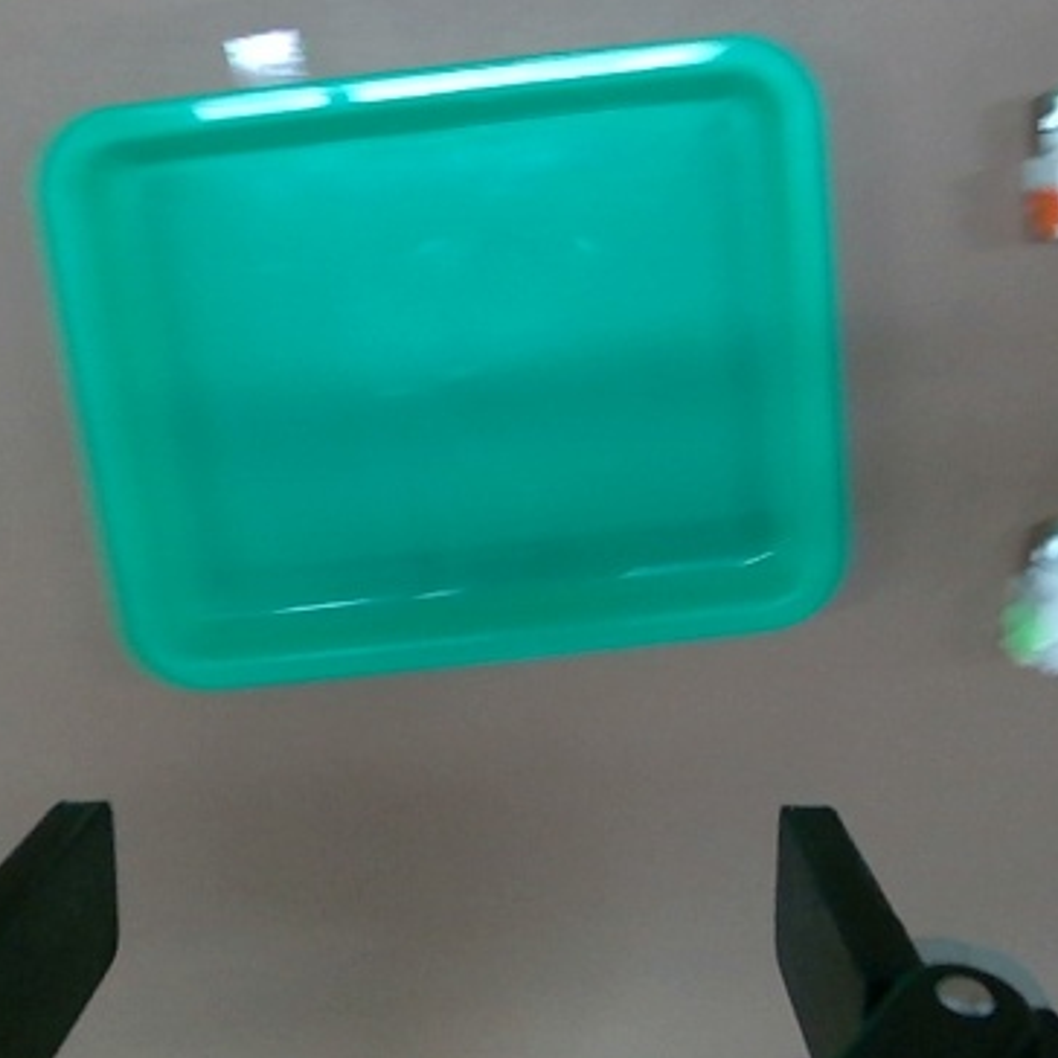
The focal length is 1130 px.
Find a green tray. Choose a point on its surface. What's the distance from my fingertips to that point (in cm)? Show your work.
Where the fingertips would meet: pixel (449, 831), depth ≈ 16.4 cm
Green tray: pixel (457, 364), depth ≈ 52.1 cm
Ahead = object depth - fingertip depth = 52.1 - 16.4 = 35.7 cm
Right of the fingertips ≈ -1.9 cm
Down from the fingertips ≈ -8.1 cm
Total distance = √(ahead² + right² + down²) = √(35.7² + (-1.9)² + (-8.1)²) = 36.7 cm
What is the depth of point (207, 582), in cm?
54.1
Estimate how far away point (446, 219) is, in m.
0.507
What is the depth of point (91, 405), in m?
0.492
